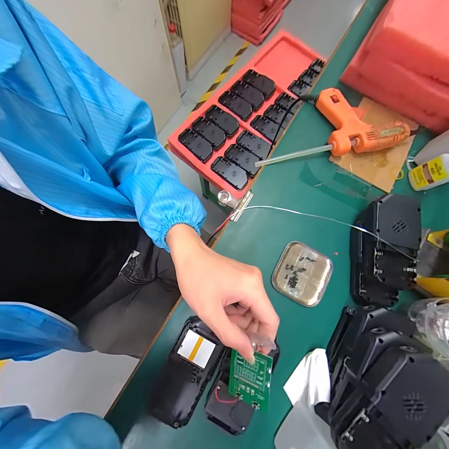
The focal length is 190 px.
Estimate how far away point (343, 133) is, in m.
0.276
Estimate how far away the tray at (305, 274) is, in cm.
25.5
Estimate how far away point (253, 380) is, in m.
0.192
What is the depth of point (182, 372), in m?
0.222
